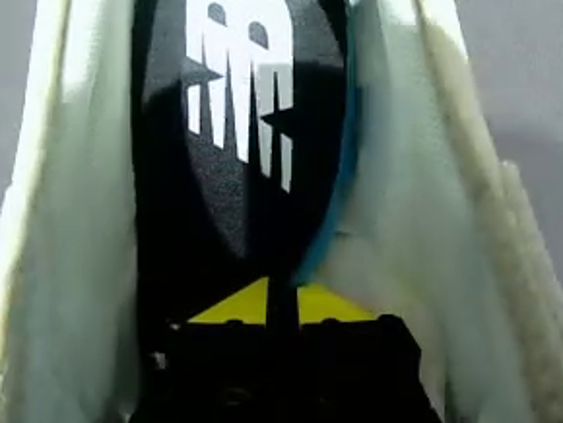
the spot at pixel column 146, row 82 distance to camera: 9.6 centimeters
the spot at pixel column 544, row 231 distance to camera: 13.9 centimeters
the spot at pixel column 4, row 70 distance to camera: 14.3 centimeters
